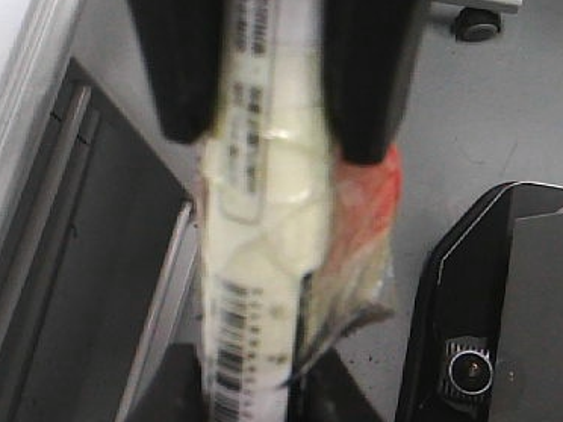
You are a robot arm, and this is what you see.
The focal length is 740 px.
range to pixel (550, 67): 1.149 metres
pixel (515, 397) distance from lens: 0.788 metres
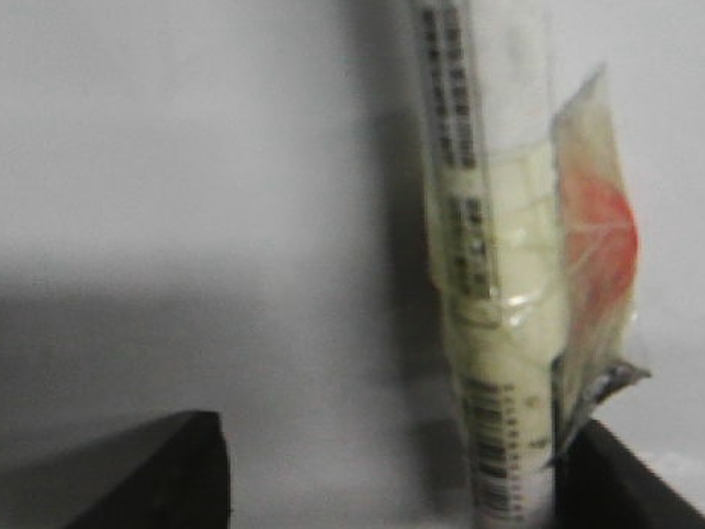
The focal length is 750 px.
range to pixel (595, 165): 0.099 metres
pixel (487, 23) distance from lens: 0.074 metres
